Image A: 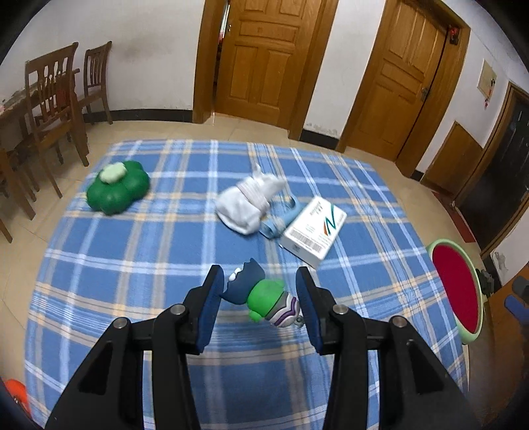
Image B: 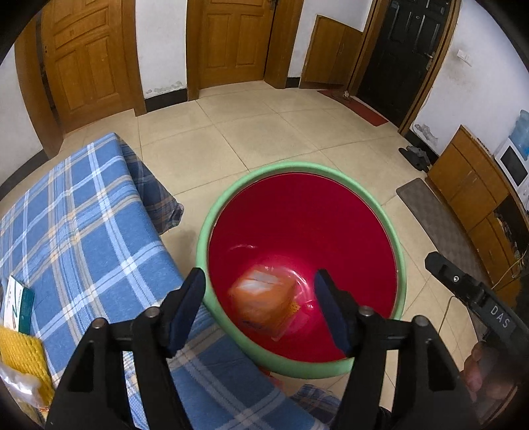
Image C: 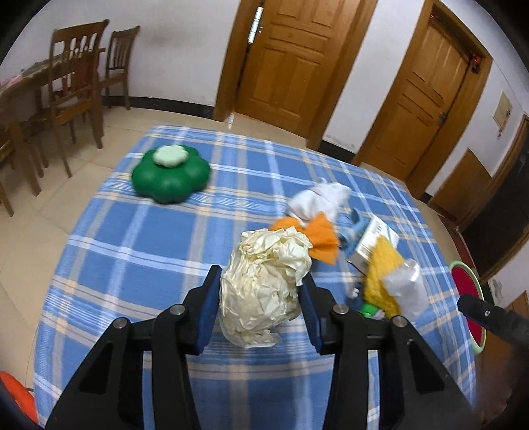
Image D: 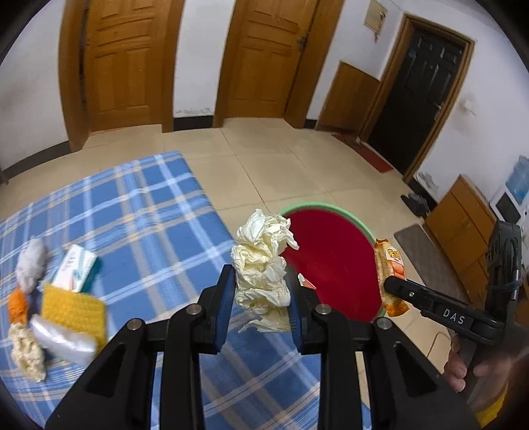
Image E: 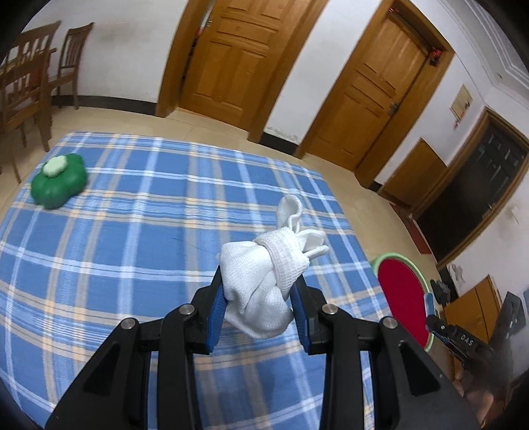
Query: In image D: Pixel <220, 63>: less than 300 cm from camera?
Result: Yes
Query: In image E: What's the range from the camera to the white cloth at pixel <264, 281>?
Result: 9 cm
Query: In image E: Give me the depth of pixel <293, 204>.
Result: 12 cm
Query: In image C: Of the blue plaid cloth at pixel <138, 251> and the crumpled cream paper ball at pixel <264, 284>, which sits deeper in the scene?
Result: The blue plaid cloth
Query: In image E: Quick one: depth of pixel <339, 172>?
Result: 206 cm
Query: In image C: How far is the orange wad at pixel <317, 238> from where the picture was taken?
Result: 18 cm
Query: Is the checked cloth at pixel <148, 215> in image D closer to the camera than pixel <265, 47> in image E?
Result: Yes
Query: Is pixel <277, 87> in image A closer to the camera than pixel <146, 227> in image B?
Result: No
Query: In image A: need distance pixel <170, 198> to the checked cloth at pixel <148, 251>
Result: 8 cm
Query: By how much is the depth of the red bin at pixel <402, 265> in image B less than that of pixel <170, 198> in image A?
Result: 4 cm
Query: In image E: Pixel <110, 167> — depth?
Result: 23 cm
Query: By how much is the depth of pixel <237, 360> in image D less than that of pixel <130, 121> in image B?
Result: 102 cm
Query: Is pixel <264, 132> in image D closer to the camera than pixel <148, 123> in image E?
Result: No
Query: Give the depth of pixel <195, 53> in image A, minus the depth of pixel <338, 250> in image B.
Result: 84 cm
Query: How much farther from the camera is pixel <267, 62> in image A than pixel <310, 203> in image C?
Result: 121 cm
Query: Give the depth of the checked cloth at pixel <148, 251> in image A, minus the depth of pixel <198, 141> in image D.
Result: -127 cm
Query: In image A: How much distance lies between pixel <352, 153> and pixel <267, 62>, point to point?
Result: 119 cm
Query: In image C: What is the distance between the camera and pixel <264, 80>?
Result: 159 cm
